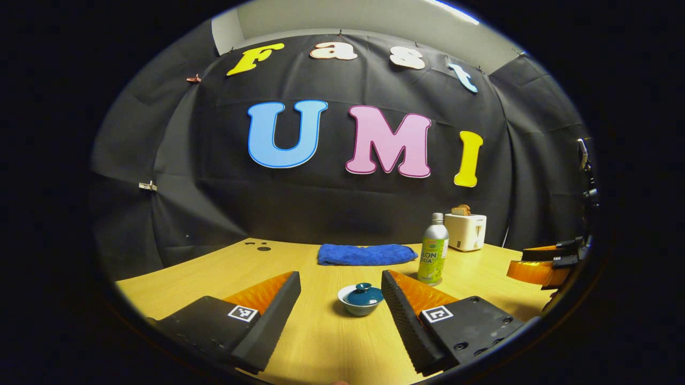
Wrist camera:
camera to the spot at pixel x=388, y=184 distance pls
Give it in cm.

About 67 cm.

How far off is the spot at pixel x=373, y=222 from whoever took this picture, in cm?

It's roughly 68 cm from the lens.

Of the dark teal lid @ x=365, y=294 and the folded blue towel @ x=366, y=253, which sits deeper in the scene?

The folded blue towel, it's more distant.

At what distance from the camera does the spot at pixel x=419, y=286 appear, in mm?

Around 101 mm.

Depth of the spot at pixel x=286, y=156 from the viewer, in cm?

Close to 61 cm.

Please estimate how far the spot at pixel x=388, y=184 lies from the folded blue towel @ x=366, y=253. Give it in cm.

That's roughly 32 cm.

